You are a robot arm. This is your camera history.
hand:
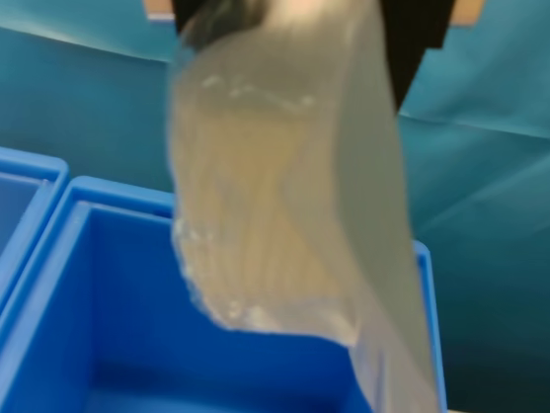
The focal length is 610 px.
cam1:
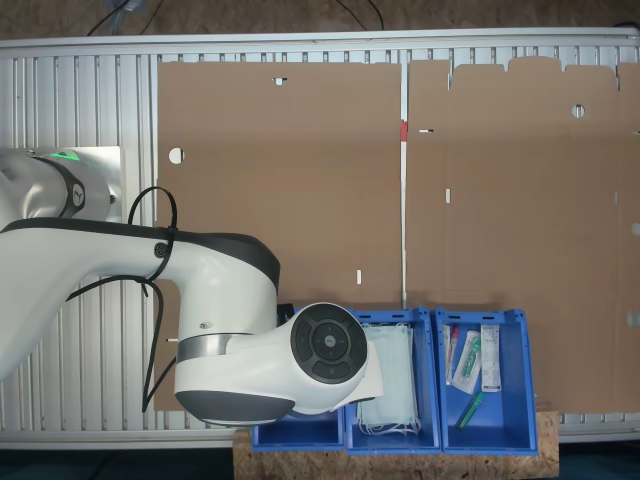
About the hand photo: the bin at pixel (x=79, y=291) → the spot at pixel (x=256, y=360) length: 102 mm
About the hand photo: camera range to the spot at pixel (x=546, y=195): 431 mm
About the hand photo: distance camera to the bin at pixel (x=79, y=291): 259 mm
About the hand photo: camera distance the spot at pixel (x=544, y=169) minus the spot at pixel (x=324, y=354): 112 mm
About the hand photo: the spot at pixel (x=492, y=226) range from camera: 453 mm
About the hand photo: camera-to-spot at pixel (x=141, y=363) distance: 326 mm
